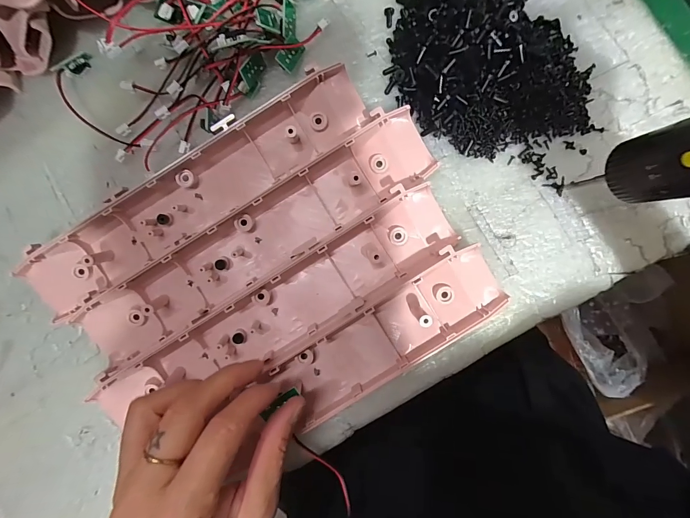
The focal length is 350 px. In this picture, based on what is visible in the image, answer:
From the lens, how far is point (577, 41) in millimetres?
249

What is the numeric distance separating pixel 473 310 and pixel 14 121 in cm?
39.7

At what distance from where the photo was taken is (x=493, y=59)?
0.231 meters

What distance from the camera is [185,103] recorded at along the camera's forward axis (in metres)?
0.273

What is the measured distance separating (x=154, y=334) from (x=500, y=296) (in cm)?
24.8

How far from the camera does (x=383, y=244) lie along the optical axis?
0.250 meters

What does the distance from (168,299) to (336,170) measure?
0.158 m

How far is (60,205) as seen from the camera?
27.5 centimetres

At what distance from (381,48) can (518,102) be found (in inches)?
4.27

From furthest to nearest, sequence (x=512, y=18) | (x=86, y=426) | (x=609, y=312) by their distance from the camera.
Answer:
(x=609, y=312), (x=86, y=426), (x=512, y=18)

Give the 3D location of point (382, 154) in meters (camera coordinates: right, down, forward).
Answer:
(0.027, -0.075, 0.249)

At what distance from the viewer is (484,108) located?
24.2cm

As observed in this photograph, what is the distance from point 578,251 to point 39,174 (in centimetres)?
41.4

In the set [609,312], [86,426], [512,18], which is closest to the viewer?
[512,18]

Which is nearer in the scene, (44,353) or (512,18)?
(512,18)

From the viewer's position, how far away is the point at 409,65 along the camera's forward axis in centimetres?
24.7

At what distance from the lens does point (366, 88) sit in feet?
0.854

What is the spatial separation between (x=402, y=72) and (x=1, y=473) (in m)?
0.427

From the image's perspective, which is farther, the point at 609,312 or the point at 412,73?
the point at 609,312

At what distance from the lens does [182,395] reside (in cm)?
17.7

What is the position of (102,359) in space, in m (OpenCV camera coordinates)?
(-0.188, 0.078, 0.268)

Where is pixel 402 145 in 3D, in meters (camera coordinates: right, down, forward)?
(0.041, -0.081, 0.246)
